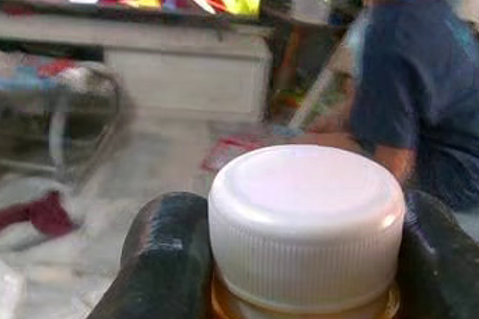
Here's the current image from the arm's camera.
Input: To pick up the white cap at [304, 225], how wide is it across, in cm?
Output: Looks like 2.6 cm.
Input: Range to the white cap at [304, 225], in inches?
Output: I'd estimate 2.8 in.
